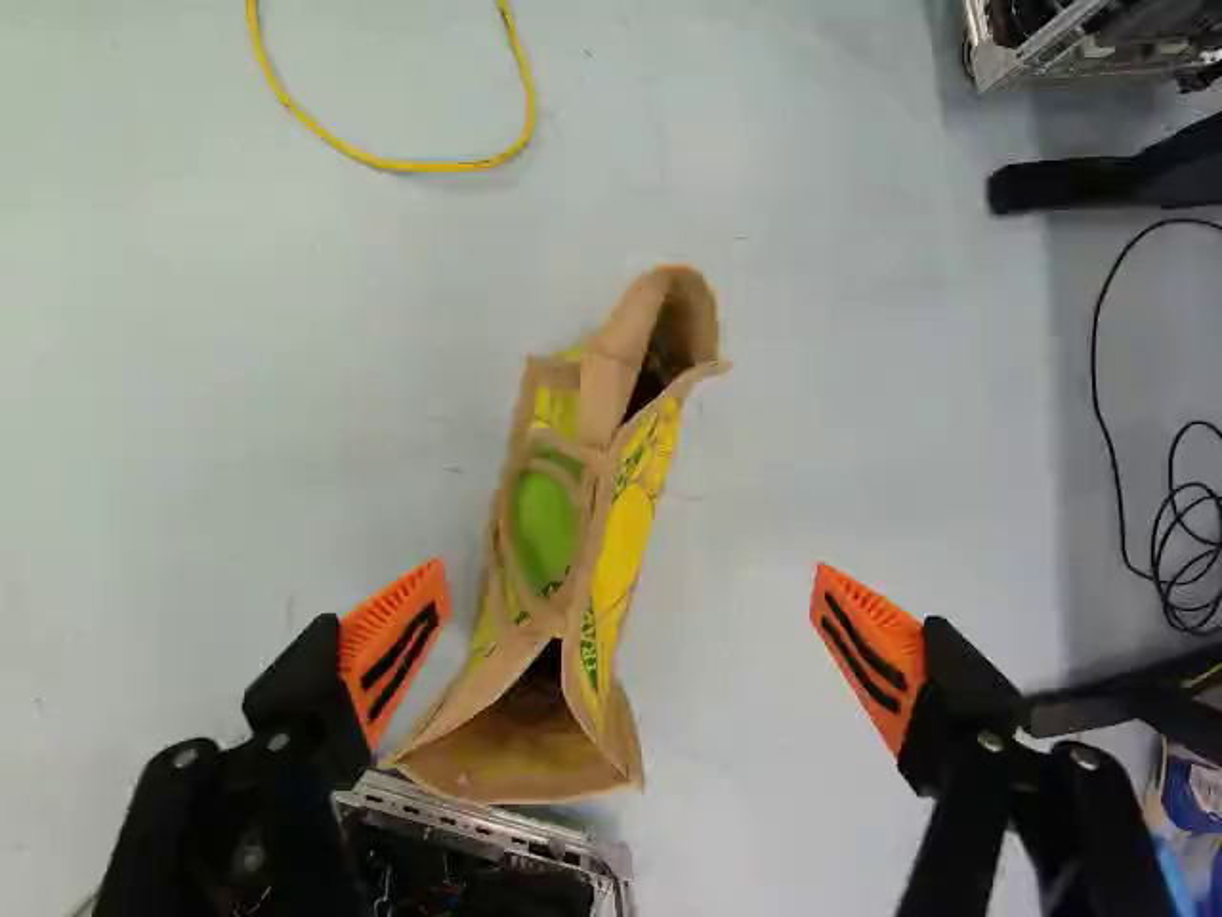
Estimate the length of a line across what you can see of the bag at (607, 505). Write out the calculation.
True size ≈ 44.4 cm
Edge pixels: (505, 801), (690, 269)
Size in the image = sqrt((690 - 505)^2 + (801 - 269)^2) = 563 px
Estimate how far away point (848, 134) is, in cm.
65.7
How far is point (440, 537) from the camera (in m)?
0.648
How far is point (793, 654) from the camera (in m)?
0.737
